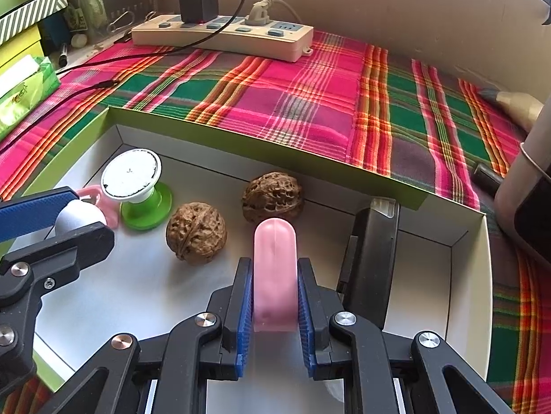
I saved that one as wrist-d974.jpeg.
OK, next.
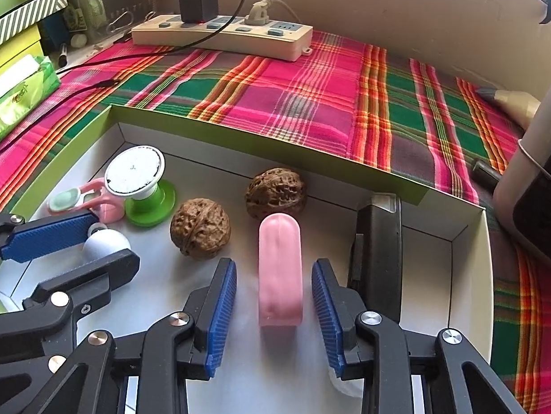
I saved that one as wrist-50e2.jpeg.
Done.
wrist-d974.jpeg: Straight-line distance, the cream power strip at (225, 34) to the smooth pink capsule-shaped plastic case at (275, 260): eleven inches.
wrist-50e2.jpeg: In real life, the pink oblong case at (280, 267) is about two inches long.
